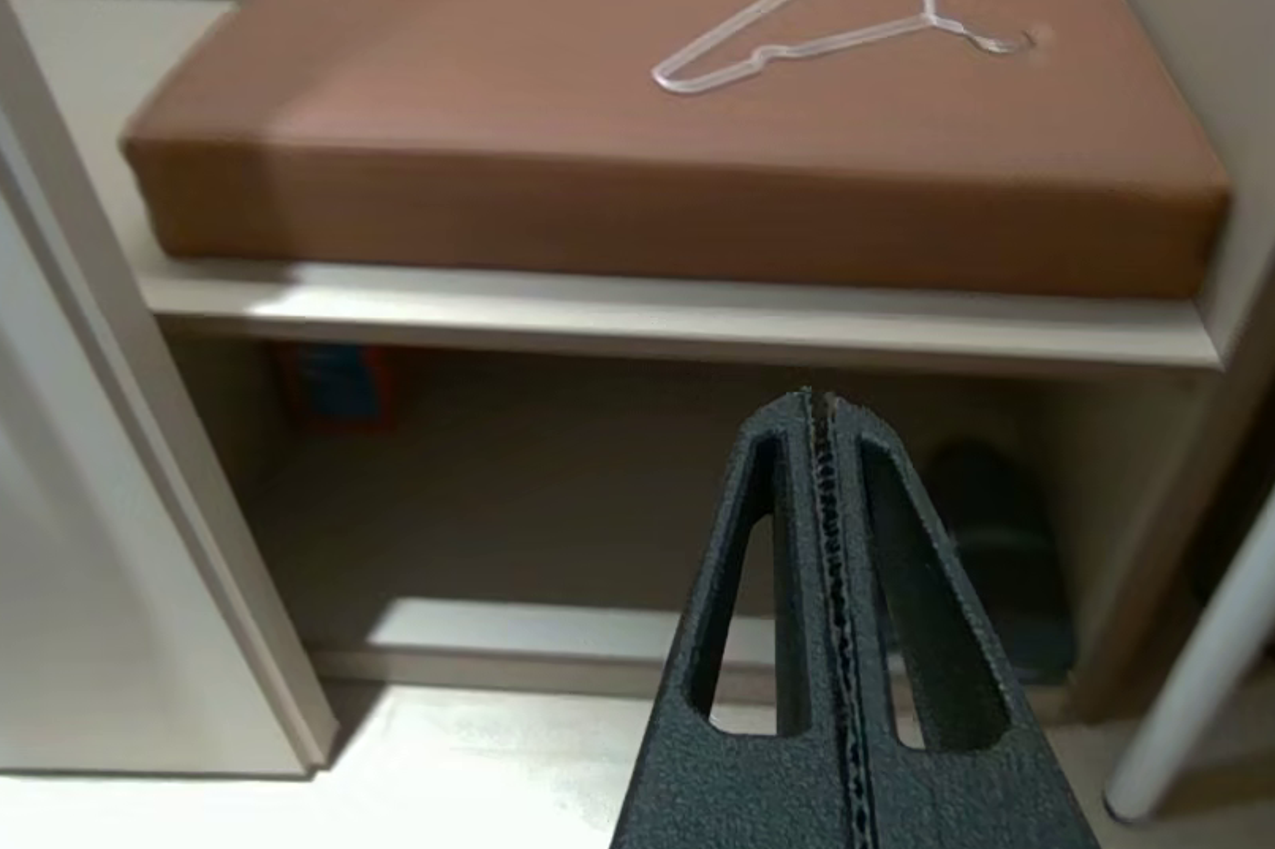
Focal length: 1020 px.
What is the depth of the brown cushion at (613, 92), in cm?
65.9
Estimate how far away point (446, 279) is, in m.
0.66
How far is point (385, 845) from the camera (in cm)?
82.2
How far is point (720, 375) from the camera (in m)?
1.12
